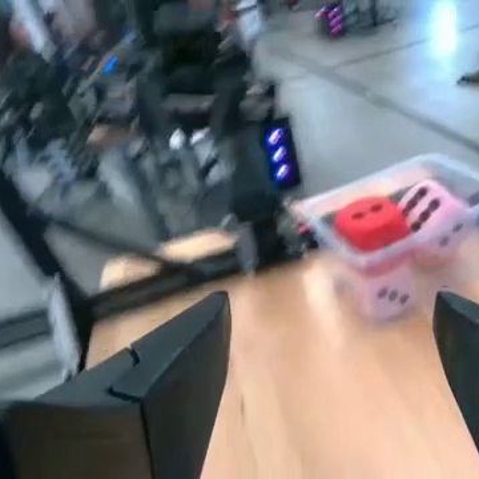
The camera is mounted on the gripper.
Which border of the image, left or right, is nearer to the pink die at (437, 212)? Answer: right
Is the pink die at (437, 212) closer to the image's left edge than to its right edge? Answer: no
